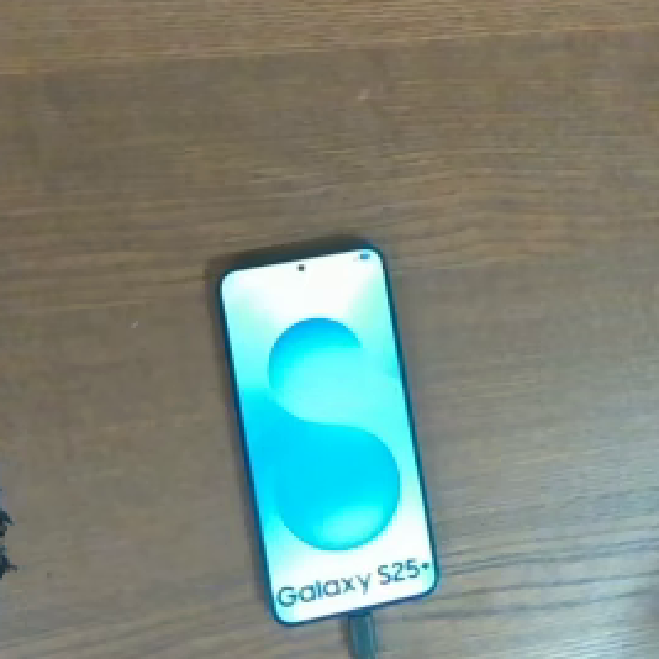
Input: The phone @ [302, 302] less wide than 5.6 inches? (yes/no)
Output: Yes
